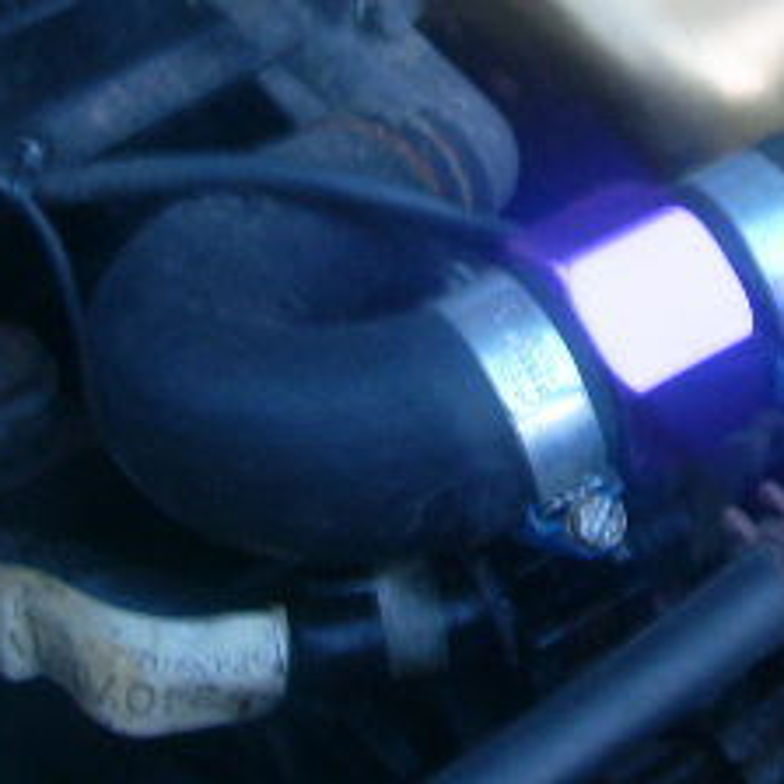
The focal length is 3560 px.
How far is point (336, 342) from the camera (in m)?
0.545
